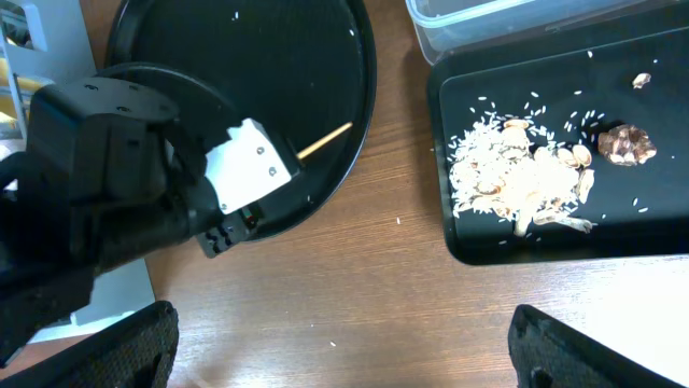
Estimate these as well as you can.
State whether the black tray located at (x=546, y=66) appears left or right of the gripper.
right
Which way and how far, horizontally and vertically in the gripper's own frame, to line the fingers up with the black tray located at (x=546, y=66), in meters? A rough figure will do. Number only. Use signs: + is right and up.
[0.18, 0.05]
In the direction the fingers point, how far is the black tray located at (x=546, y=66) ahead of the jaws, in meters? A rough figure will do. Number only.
0.26
